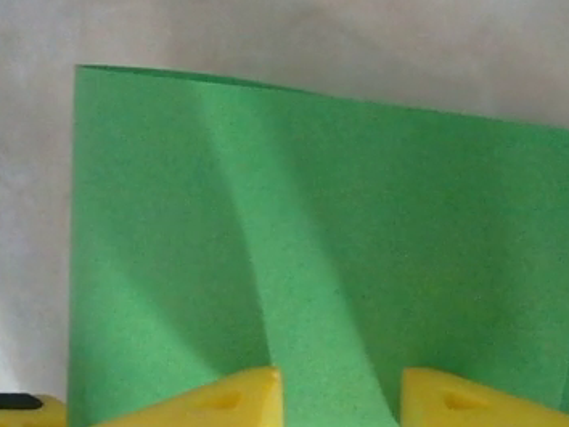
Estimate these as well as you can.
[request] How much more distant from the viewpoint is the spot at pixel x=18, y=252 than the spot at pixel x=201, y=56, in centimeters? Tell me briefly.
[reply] 7.1 cm.
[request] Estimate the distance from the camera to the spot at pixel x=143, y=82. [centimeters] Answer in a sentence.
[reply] I'd say 9.3 cm.
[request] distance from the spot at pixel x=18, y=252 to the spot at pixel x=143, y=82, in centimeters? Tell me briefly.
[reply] Approximately 11.9 cm.
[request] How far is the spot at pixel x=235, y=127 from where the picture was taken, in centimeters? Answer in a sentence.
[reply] It's about 9.0 cm away.
